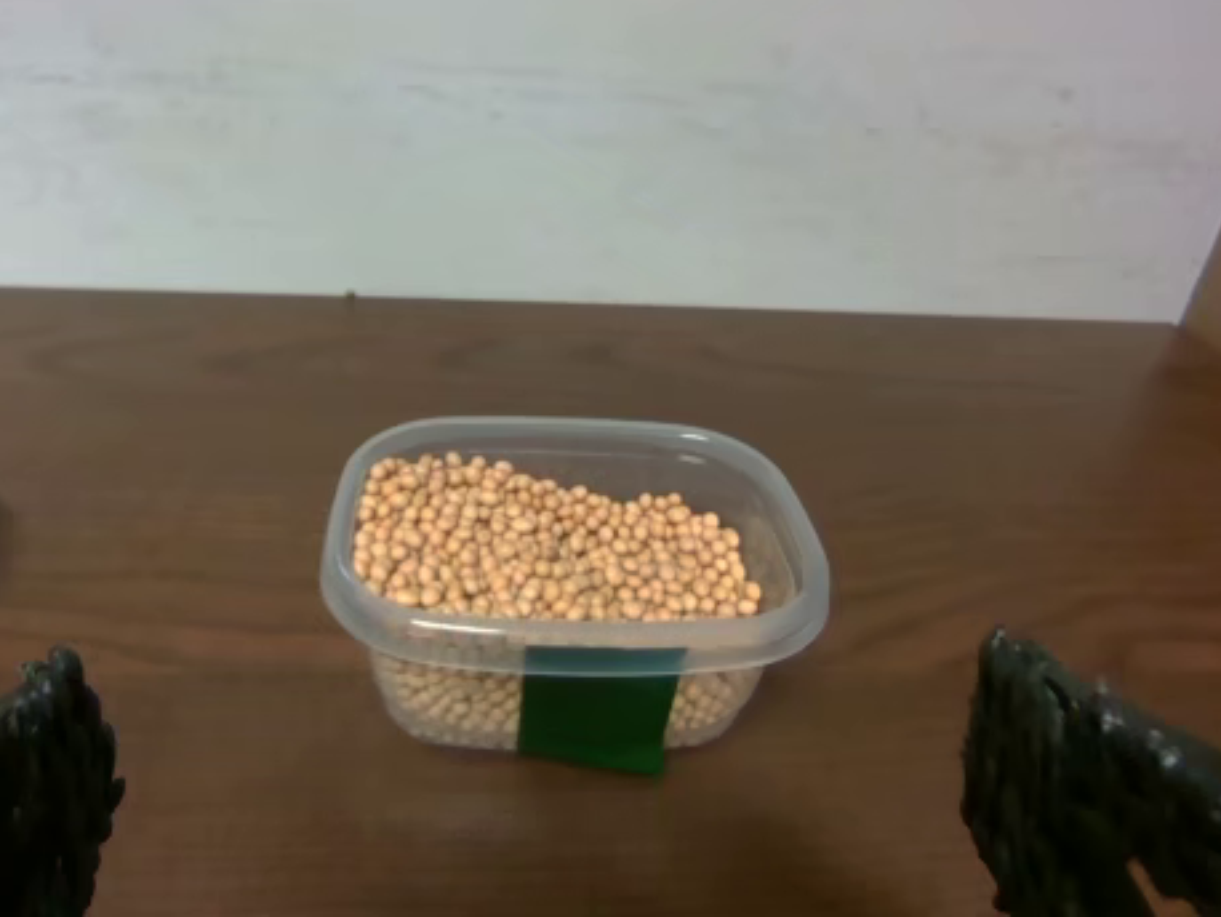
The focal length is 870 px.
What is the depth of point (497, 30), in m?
0.530
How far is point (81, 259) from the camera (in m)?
0.580
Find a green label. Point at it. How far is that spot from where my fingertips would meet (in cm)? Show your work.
Where the fingertips would meet: at (515, 750), depth ≈ 9.5 cm
Green label: at (593, 718), depth ≈ 26.9 cm
Ahead = object depth - fingertip depth = 26.9 - 9.5 = 17.4 cm
Right of the fingertips ≈ 2.4 cm
Down from the fingertips ≈ 5.4 cm
Total distance = sqrt(ahead^2 + right^2 + down^2) = sqrt(17.4^2 + 2.4^2 + 5.4^2) = 18.4 cm
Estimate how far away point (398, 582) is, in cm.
25.8
